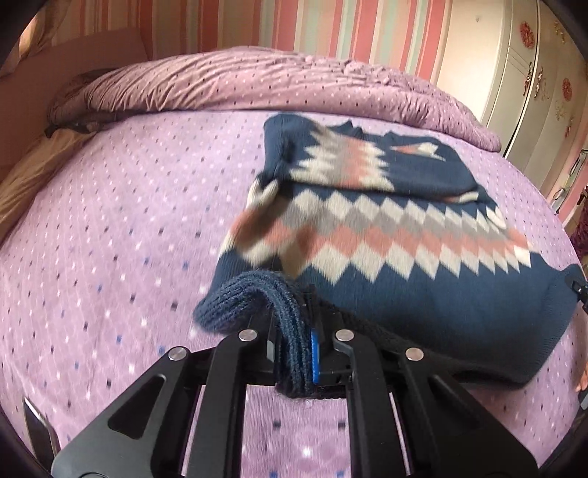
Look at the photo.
What is the true 3D distance from the navy knit sweater at column 423, row 293 to the purple dotted bedspread at column 110, row 239?
16.0 inches
How far back from the lens is the navy knit sweater at column 423, row 293?
8.6 inches
The purple dotted bedspread at column 110, row 239 or the point at column 425, row 216: which one is nearer the camera?
the purple dotted bedspread at column 110, row 239
